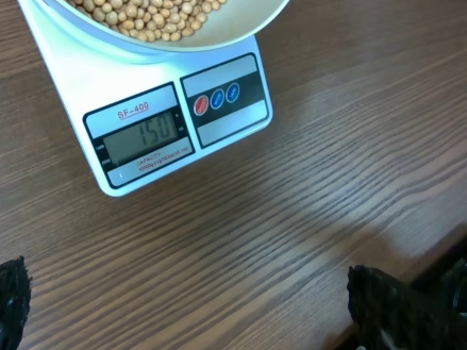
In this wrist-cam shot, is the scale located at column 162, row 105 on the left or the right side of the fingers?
left
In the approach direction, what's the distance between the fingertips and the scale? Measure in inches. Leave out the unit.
6.5
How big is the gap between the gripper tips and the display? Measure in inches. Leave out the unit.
6.2
